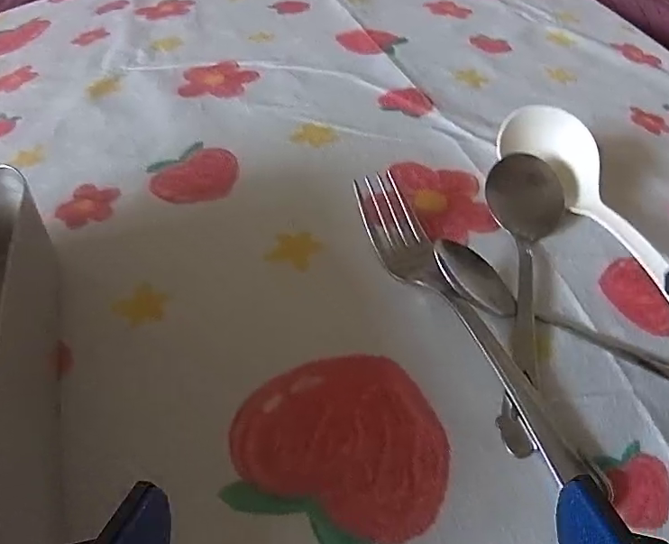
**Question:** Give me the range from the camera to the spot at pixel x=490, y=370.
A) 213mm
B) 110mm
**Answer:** A) 213mm

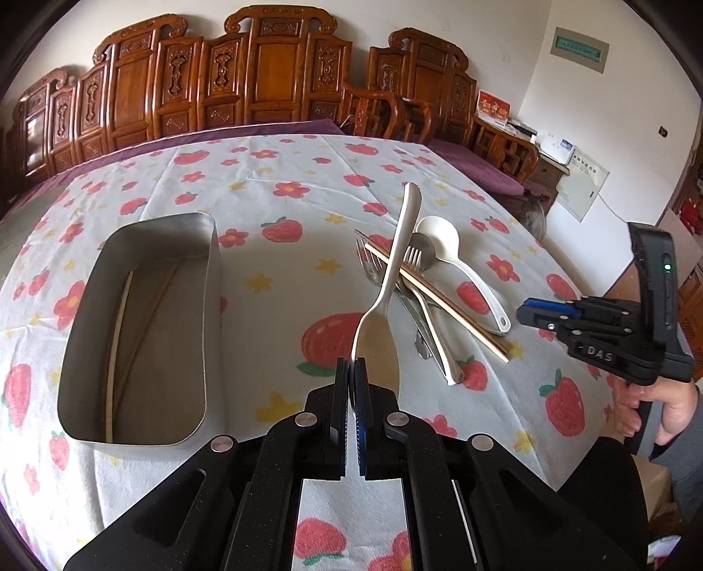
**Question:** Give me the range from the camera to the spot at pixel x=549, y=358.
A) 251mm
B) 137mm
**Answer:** A) 251mm

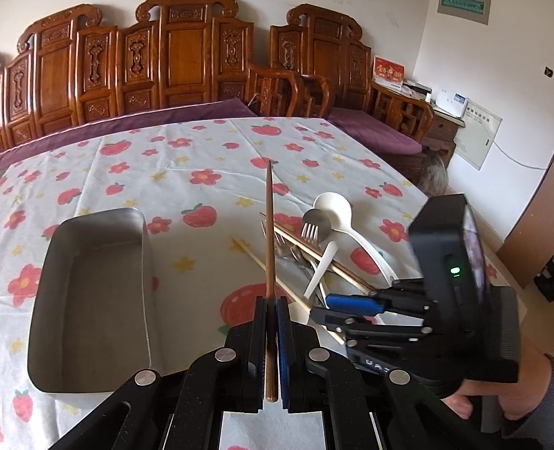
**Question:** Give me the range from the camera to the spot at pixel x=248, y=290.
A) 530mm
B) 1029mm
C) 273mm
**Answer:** C) 273mm

